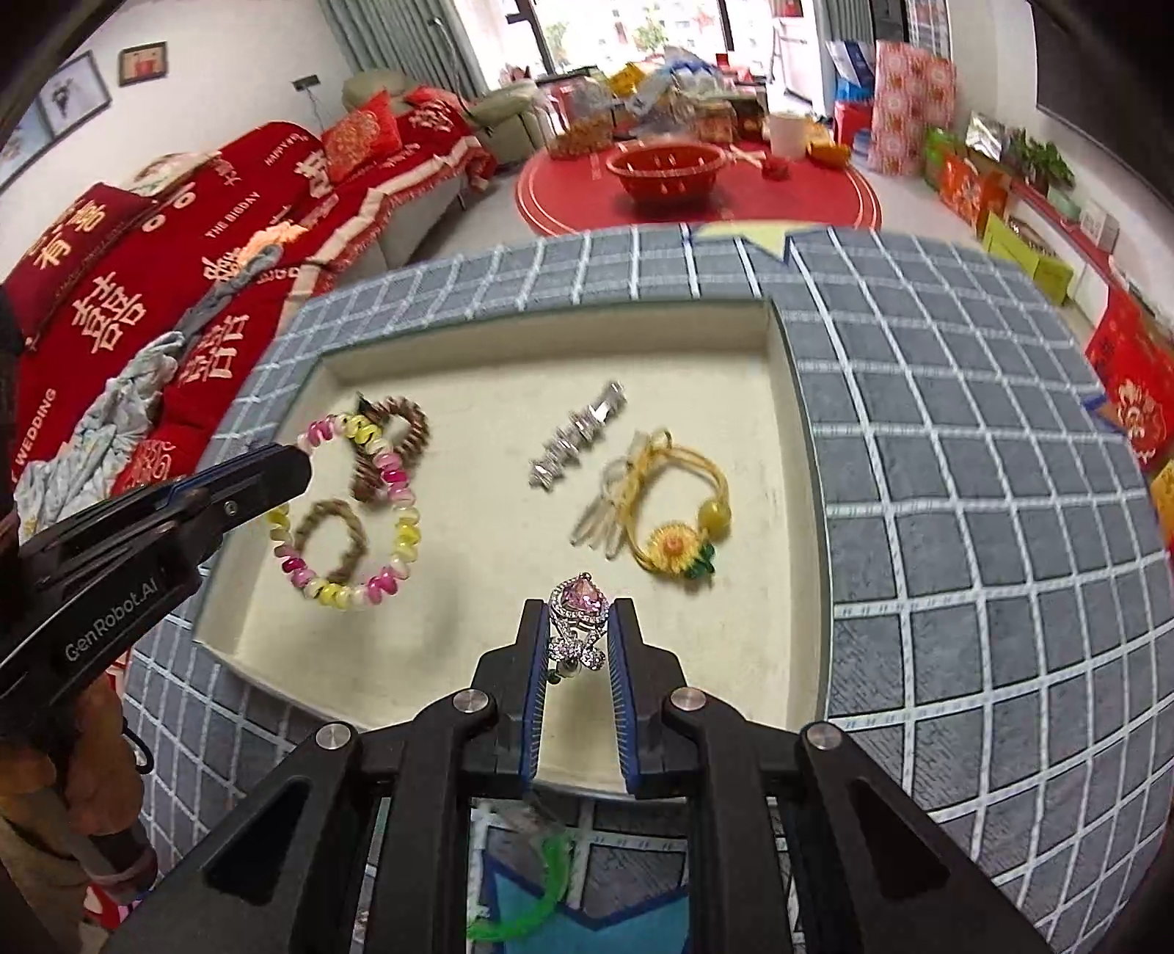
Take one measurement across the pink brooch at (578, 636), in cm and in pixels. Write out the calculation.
True size ≈ 2.9 cm
Edges: (578, 574), (578, 673)
Size in the image = 673 − 574 = 99 px
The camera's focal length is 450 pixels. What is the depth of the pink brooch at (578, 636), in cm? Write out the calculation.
Depth = focal length × true size ÷ size in the image = 450 × 2.9 ÷ 99 = 13.2 cm
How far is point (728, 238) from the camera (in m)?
0.28
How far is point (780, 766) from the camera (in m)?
0.06
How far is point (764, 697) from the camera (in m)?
0.14
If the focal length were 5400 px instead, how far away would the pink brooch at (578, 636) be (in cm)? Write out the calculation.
Depth = focal length × true size ÷ size in the image = 5400 × 2.9 ÷ 99 = 158.2 cm
